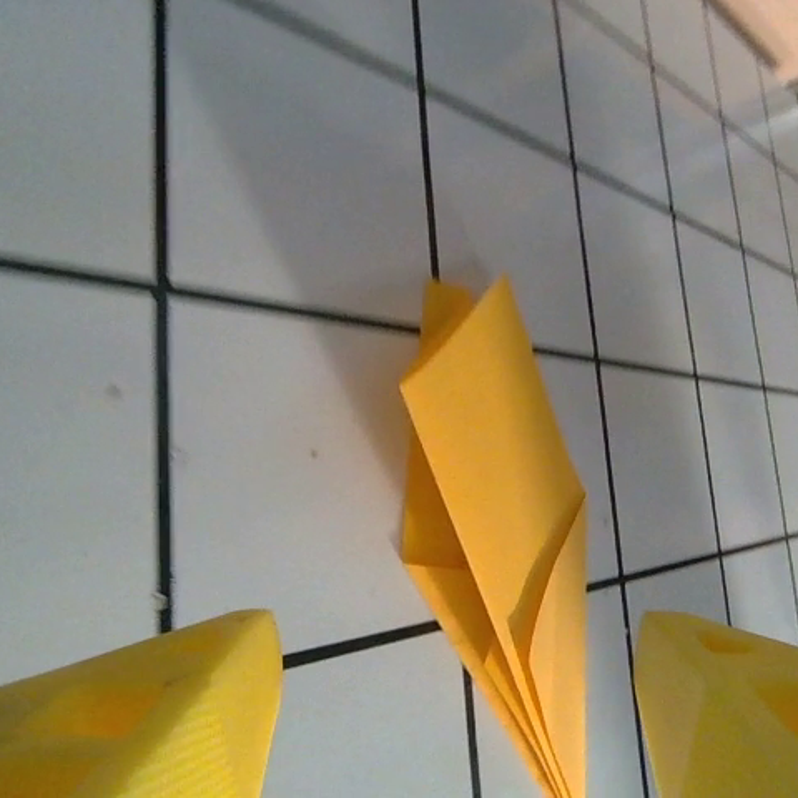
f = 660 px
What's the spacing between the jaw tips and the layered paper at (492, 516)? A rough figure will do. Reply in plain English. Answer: Roughly 118 millimeters.
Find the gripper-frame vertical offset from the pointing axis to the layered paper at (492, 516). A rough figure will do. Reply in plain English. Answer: You'd move 54 millimeters down.
